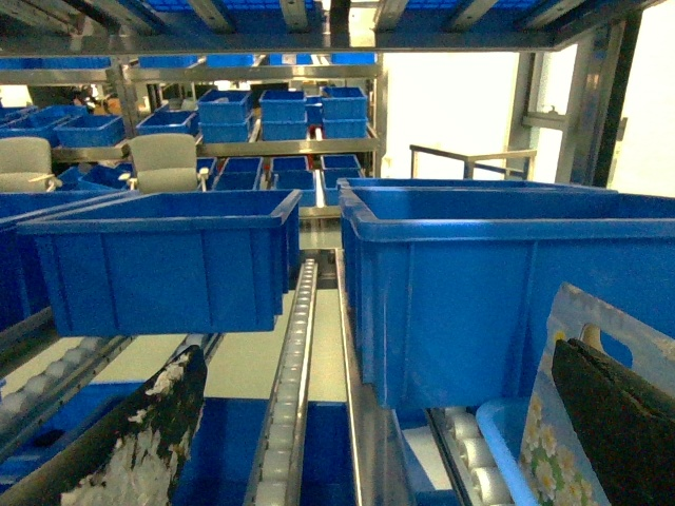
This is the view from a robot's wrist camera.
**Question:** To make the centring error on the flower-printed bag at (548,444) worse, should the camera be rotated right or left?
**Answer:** left

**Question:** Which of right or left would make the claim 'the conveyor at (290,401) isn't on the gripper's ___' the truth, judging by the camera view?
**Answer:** right

